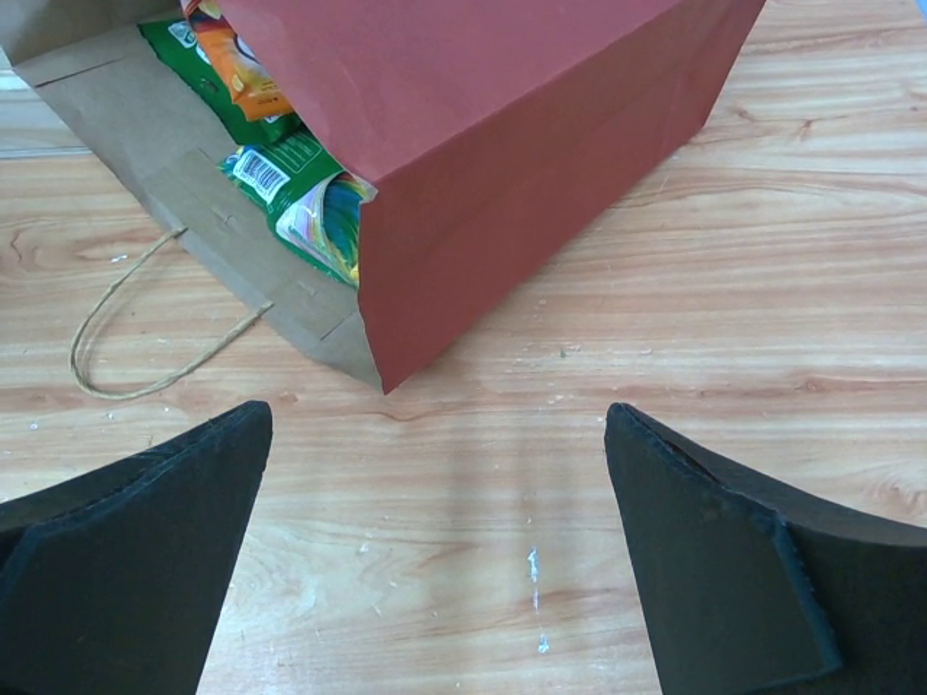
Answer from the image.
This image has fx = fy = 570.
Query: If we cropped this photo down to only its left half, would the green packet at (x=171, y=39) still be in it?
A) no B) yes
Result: B) yes
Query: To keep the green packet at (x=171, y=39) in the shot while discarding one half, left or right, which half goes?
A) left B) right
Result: B) right
